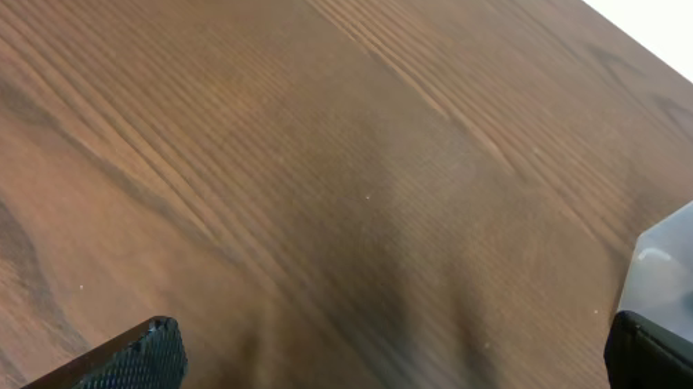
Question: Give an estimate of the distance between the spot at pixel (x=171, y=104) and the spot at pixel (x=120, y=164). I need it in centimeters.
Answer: About 4.7 centimeters apart.

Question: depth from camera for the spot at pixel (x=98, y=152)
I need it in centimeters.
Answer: 22.6 centimeters or so.

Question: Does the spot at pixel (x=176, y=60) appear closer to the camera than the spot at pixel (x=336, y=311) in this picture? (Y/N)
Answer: N.

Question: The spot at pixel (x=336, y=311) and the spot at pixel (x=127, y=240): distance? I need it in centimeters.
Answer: My estimate is 10.0 centimeters.

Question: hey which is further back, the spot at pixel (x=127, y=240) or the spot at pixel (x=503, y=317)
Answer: I think the spot at pixel (x=503, y=317).

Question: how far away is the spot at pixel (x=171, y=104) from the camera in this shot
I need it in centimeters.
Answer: About 25.4 centimeters.

